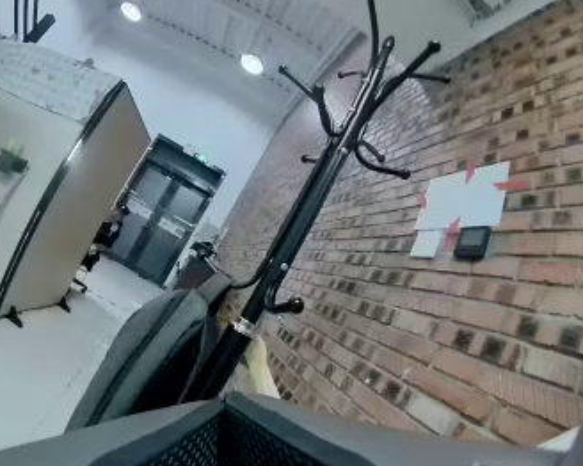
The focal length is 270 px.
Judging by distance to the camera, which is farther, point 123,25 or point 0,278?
point 123,25

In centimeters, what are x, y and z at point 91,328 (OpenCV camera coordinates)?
(-166.3, 79.0, 175.3)

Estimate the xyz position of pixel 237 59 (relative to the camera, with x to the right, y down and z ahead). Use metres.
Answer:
(-1.066, -4.086, 5.764)

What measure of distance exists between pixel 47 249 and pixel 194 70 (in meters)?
5.70

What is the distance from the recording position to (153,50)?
16.763 ft

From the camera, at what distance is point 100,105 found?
1.31 meters

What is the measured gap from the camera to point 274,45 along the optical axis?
513.0 cm

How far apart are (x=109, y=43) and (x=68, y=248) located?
19.815 feet

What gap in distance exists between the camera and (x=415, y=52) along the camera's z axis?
1.29 m

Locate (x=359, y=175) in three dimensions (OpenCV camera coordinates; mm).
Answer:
(357, -299, 1429)

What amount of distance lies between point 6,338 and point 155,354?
1599mm

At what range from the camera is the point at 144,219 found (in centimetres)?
502.4

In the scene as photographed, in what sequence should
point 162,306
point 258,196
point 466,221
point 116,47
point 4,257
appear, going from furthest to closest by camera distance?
point 116,47 > point 258,196 > point 4,257 > point 466,221 > point 162,306

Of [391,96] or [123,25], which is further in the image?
[123,25]

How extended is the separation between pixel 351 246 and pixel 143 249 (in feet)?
16.56

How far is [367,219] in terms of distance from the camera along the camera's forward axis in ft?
3.76

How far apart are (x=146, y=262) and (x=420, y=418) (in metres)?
5.54

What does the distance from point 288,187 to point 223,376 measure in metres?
2.20

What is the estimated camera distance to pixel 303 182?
2.23m

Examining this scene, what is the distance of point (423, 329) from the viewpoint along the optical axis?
637 millimetres

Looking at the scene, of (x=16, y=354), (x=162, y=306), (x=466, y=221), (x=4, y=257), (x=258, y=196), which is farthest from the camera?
(x=258, y=196)

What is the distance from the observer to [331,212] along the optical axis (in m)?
1.47

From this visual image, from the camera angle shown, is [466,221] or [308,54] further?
[308,54]
